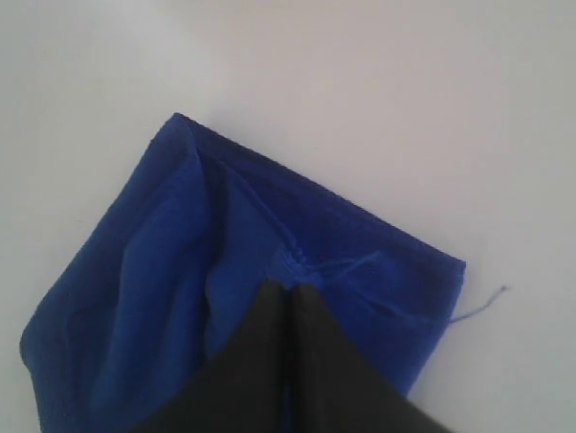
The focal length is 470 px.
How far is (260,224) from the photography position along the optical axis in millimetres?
208

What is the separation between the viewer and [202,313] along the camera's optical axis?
8.32 inches

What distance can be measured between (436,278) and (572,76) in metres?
0.099

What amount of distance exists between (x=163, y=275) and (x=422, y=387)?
117mm

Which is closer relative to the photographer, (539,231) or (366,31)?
(539,231)

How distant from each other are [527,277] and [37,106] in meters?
0.285

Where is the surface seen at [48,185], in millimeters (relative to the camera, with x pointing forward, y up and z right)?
(276, 18, -140)

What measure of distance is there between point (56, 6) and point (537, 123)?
0.296m

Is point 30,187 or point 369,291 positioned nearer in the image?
point 369,291

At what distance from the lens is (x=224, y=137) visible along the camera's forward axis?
0.742ft

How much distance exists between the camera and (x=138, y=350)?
209mm

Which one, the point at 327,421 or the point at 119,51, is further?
the point at 119,51

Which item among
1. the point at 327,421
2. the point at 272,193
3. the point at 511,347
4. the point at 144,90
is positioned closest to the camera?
the point at 327,421

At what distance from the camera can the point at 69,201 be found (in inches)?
10.55

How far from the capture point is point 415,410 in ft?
0.231

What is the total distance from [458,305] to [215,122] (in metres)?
0.146

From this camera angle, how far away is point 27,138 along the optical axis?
290mm

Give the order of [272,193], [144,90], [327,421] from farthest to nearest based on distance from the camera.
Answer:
[144,90]
[272,193]
[327,421]

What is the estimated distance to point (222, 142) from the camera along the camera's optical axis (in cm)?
22.4

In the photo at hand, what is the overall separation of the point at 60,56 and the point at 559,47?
0.907ft

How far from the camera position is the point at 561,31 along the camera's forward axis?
19.6 cm

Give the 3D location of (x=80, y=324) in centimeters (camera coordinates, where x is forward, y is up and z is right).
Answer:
(22.6, -5.0, -9.7)

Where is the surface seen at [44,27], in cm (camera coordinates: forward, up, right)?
(30.6, 12.4, -16.0)
